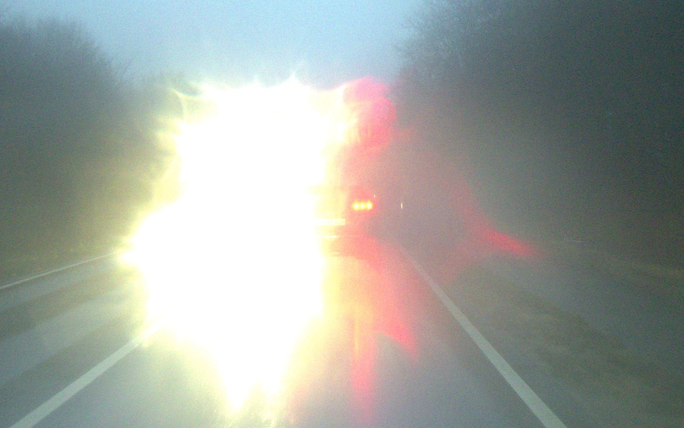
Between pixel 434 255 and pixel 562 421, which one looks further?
pixel 434 255

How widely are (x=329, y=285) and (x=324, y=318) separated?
546 mm

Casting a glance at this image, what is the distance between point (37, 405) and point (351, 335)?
13053 millimetres

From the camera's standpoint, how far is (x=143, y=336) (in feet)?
42.1

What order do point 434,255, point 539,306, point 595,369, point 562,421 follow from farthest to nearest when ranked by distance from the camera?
1. point 434,255
2. point 539,306
3. point 595,369
4. point 562,421

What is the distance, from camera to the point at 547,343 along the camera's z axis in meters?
13.3

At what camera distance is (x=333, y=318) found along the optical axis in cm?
2149

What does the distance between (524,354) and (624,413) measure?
2.58 m

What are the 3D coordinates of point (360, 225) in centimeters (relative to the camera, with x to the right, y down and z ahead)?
(30, 19, 2143)

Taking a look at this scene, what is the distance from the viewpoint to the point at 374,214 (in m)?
21.5

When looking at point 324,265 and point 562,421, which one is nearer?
point 562,421

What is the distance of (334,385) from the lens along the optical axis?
21277 millimetres

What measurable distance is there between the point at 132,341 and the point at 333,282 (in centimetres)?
941

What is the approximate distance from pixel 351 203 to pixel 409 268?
143 centimetres

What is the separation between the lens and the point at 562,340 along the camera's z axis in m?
13.1

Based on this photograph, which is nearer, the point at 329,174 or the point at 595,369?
the point at 595,369

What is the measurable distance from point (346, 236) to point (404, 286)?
1259 mm

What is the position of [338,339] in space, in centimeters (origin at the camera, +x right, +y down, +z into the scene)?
(-6, 201, 2149)

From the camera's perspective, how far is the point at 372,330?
21464 millimetres

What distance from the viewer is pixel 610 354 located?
1194 cm

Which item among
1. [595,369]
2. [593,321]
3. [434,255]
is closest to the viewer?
[595,369]

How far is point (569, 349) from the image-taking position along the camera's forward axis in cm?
1251

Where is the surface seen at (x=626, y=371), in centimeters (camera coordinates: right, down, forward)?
(237, 130, 1097)
